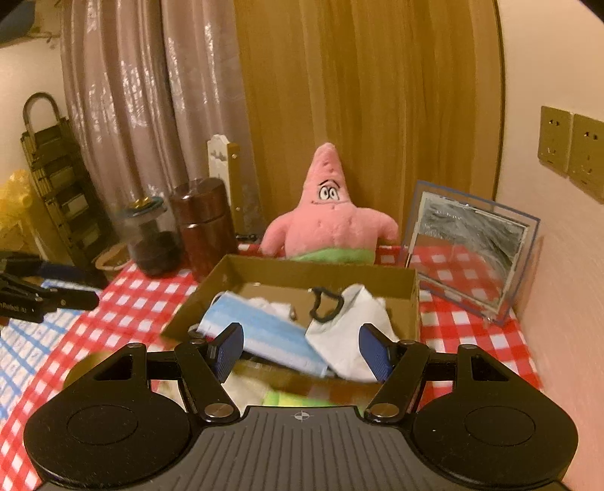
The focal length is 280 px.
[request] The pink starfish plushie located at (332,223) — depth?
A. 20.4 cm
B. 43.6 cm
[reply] B
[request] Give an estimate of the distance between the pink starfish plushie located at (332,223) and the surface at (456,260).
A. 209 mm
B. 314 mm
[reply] A
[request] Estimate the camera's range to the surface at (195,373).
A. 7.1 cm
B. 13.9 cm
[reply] A
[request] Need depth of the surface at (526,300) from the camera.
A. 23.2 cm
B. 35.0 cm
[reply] B
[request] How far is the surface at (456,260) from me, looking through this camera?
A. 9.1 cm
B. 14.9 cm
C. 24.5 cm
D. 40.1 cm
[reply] D
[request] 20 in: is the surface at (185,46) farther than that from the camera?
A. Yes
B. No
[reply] A
